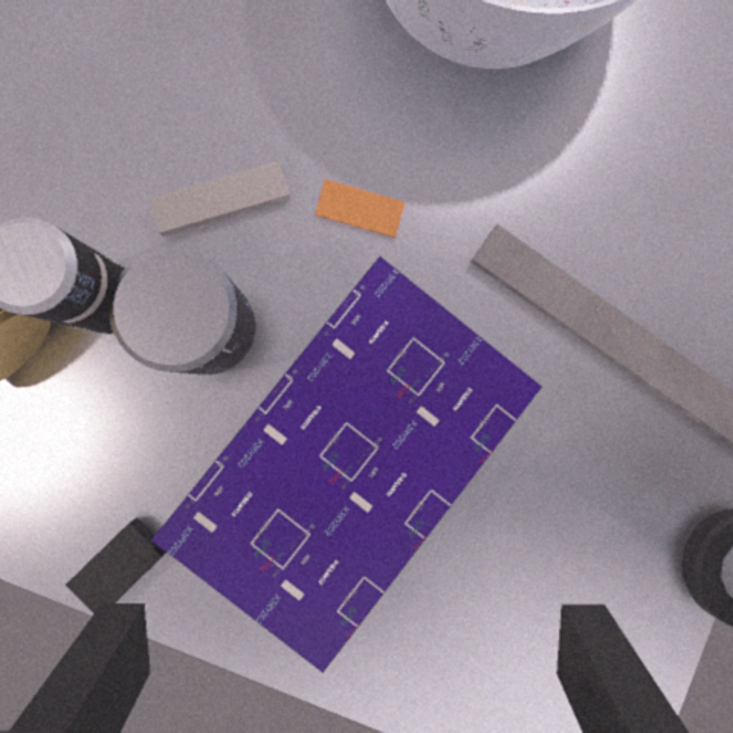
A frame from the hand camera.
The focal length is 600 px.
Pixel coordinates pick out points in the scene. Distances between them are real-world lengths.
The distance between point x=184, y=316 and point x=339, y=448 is 13.6 centimetres.
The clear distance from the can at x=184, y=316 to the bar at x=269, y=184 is 3.9 centimetres.
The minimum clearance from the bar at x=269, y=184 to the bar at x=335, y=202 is 2.2 centimetres.
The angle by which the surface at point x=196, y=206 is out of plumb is 90°.
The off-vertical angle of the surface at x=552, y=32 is 9°.
